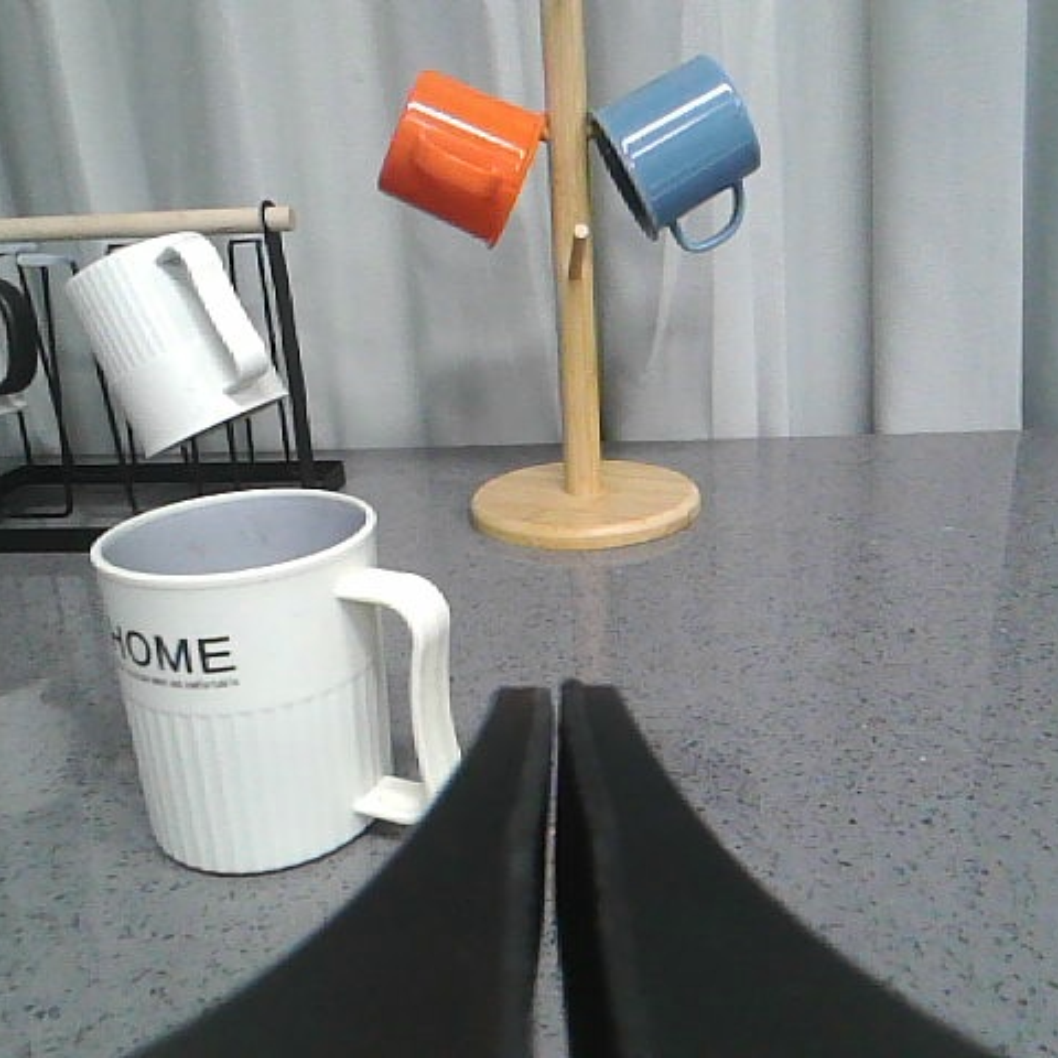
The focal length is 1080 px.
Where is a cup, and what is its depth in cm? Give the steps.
Position in the image: (177, 347)
Opposite edges: (129, 244), (214, 426)
Apparent size = √((214 - 129)² + (426 - 244)²) = 201 px
Actual size ≈ 9.9 cm
Depth = focal length × actual size / apparent size = 1080 × 9.9 / 201 = 53.2 cm
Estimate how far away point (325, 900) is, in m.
0.314
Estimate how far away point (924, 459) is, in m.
0.681
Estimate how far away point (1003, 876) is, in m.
0.309
